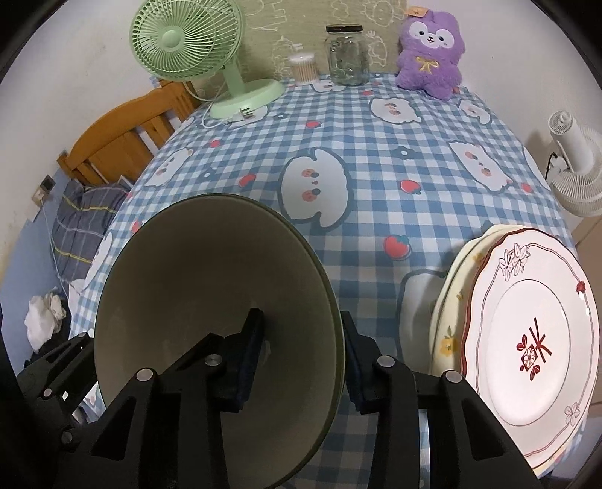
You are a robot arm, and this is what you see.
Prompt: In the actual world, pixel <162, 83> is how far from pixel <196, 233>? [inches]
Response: approx. 25.0 in

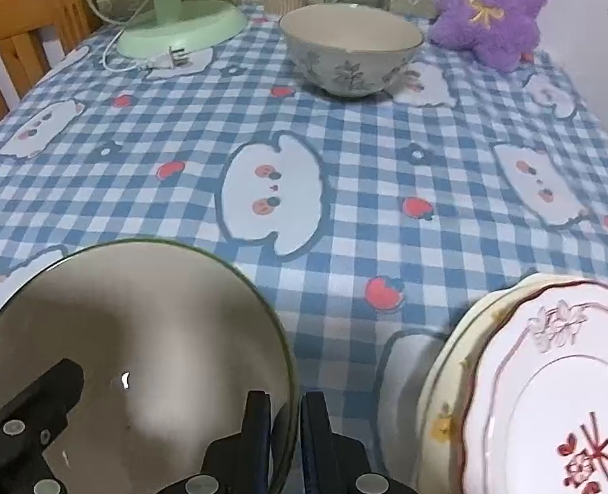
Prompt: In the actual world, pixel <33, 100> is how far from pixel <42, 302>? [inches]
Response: approx. 15.6 in

